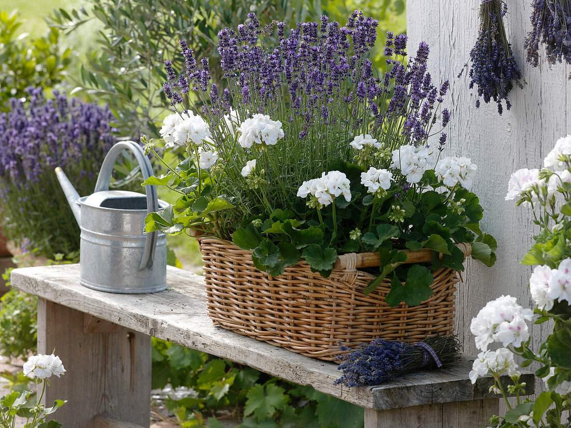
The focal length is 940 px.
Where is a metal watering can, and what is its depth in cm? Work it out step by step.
Pixel: (118, 231)
Edge pixels: (109, 150), (130, 293)
Span in pixels = sqrt((130 - 109)^2 + (293 - 150)^2) = 145 px
Actual span: about 33.1 cm
Depth = focal length * actual span / span in pixels = 940 * 33.1 / 145 = 214.6 cm
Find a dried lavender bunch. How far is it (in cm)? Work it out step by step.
Pixel: (394, 359)
Edge pixels: (338, 369), (460, 346)
Span in pixels = sqrt((460 - 338)^2 + (369 - 346)^2) = 124 px
Actual span: about 21.0 cm
Depth = focal length * actual span / span in pixels = 940 * 21.0 / 124 = 159.2 cm
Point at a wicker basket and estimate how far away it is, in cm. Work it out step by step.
Pixel: (318, 301)
Edge pixels: (206, 291), (452, 312)
Span in pixels = sqrt((452 - 206)^2 + (312 - 291)^2) = 247 px
Actual span: about 44.5 cm
Depth = focal length * actual span / span in pixels = 940 * 44.5 / 247 = 169.4 cm
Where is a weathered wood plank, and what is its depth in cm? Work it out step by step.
Pixel: (239, 348)
Edge pixels: (15, 273), (531, 376)
Span in pixels = sqrt((531 - 15)^2 + (376 - 273)^2) = 526 px
Actual span: about 105.0 cm
Depth = focal length * actual span / span in pixels = 940 * 105.0 / 526 = 187.6 cm
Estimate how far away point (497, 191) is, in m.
1.834
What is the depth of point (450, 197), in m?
1.701
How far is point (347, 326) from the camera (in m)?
1.653
